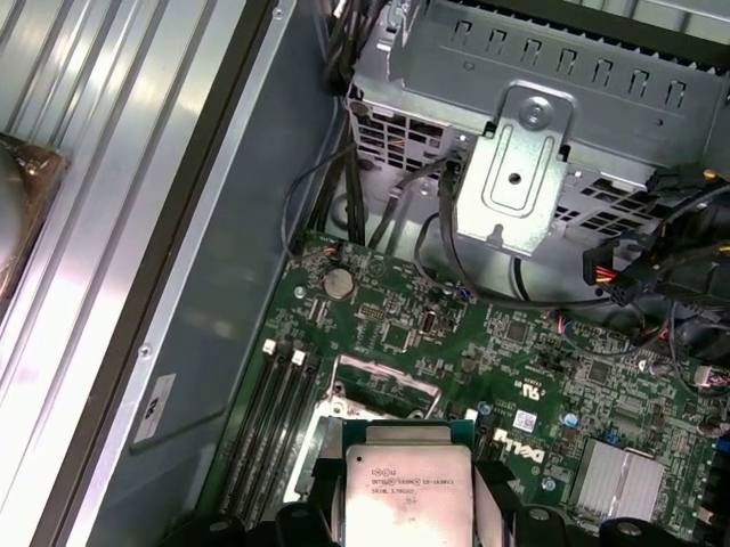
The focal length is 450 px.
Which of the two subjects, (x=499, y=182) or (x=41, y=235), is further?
(x=41, y=235)

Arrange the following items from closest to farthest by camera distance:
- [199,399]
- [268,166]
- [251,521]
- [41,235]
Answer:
1. [268,166]
2. [199,399]
3. [251,521]
4. [41,235]

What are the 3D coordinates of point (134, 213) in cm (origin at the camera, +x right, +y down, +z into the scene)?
(-18.1, -5.3, 35.5)

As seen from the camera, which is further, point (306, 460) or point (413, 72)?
point (306, 460)

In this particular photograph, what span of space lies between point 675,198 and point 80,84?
0.435m

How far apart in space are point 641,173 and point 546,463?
0.185 metres

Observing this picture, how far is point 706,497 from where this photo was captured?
0.928 feet

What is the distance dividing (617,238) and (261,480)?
284mm

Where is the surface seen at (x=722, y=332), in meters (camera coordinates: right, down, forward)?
(0.232, 0.034, 0.288)

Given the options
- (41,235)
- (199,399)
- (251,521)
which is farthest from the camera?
(41,235)

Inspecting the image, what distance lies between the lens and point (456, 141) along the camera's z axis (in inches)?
9.84

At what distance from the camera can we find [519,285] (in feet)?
1.004

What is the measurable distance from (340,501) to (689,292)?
0.205m

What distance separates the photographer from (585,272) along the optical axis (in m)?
0.272

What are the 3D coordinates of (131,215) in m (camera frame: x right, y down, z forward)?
(-0.183, -0.051, 0.355)

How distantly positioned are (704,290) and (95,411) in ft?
0.909

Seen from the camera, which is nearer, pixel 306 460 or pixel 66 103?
pixel 306 460

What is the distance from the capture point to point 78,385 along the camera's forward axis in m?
0.343

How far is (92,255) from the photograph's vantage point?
1.158 feet

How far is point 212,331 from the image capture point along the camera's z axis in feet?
0.757

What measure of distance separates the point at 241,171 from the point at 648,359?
0.278 meters

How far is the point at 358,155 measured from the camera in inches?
12.80

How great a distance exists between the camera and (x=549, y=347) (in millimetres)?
298
